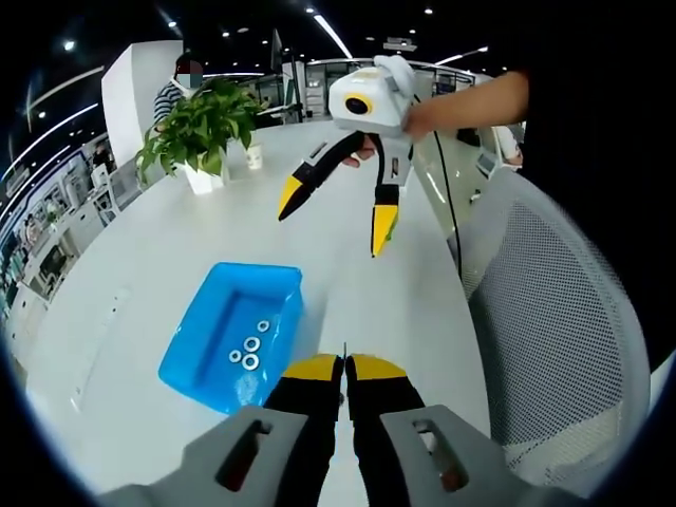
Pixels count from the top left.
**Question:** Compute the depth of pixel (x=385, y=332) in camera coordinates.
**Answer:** about 0.237 m

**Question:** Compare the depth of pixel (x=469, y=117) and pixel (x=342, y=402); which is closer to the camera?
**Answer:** pixel (x=342, y=402)

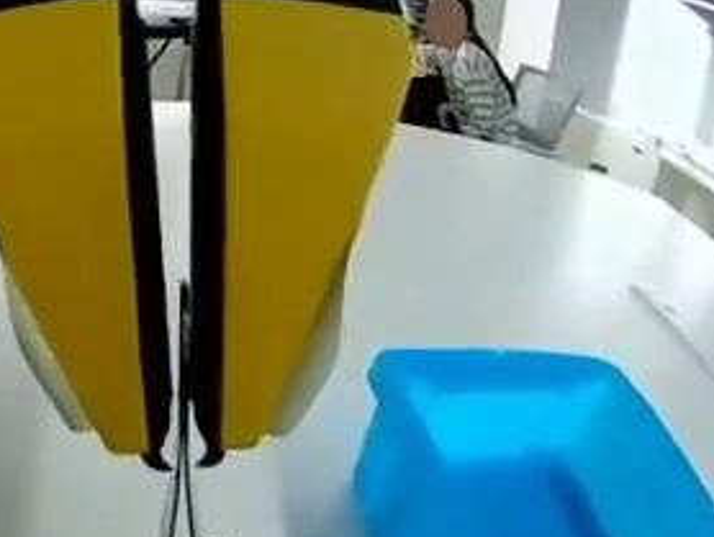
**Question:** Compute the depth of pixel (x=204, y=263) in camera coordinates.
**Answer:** about 0.048 m

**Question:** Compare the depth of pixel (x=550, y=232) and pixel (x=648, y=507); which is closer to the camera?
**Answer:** pixel (x=648, y=507)

